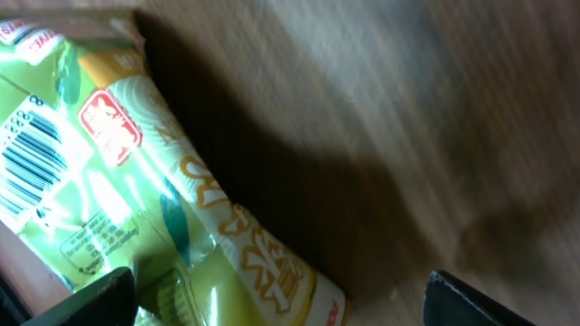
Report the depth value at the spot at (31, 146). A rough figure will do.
9cm.
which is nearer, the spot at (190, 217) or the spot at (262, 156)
The nearer one is the spot at (190, 217).
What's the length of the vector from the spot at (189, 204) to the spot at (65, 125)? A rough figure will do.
Roughly 4cm in a straight line.
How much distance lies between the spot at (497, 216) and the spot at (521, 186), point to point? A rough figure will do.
That's roughly 1cm.
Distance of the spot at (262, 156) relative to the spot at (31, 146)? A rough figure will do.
My estimate is 6cm.
